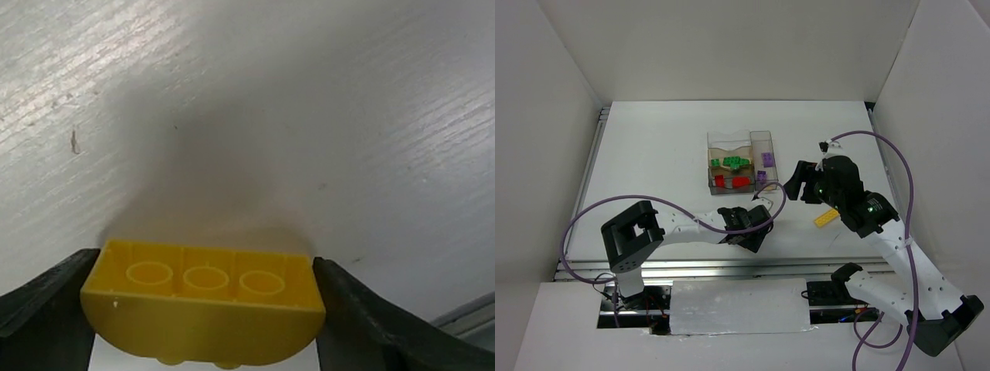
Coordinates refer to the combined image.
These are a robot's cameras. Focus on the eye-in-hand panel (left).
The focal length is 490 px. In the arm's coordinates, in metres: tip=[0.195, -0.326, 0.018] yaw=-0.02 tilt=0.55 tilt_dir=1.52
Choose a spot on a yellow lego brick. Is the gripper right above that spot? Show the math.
Yellow lego brick: at (203, 305)
Where the gripper would land: (205, 266)
Gap right in the image ≈ 0.000 m
Gap up in the image ≈ 0.005 m (measured in the arm's xy plane; from this camera angle, the point appears below the landing spot)
Image right, in the arm's axes = (cos(yaw), sin(yaw)) = (cos(-0.02), sin(-0.02)) = (1.000, -0.020)
Image up, in the arm's axes = (-sin(yaw), cos(yaw)) = (0.020, 1.000)
Move = gap right · image right + gap up · image up = 0.000 · (1.000, -0.020) + 0.005 · (0.020, 1.000) = (0.000, 0.005) m
New position = tip + move = (0.195, -0.326) + (0.000, 0.005) = (0.195, -0.321) m
Distance to move = √(0.000² + 0.005²) = 0.005 m
Lined up (within 0.02 m)? 0.005 < 0.02, so yes
